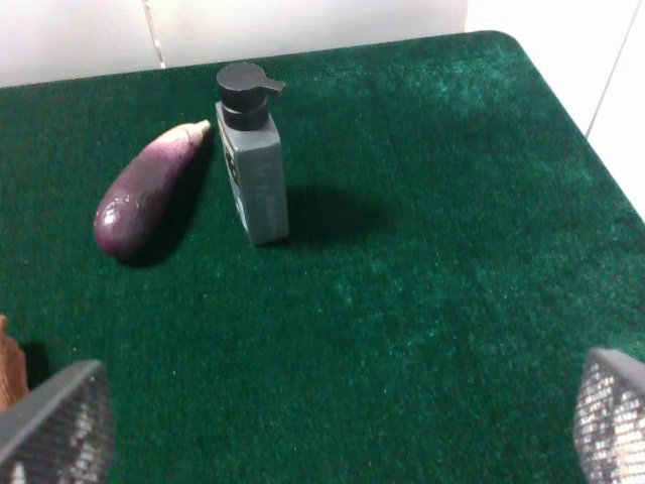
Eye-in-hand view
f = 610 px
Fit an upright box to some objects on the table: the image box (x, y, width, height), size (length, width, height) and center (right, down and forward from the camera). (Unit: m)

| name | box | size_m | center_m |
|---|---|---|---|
| gray pump bottle | [216, 63, 73, 183] | [0.043, 0.040, 0.139] | [-0.048, -0.057, 0.453] |
| purple eggplant | [94, 120, 118, 139] | [0.164, 0.038, 0.043] | [-0.133, -0.052, 0.513] |

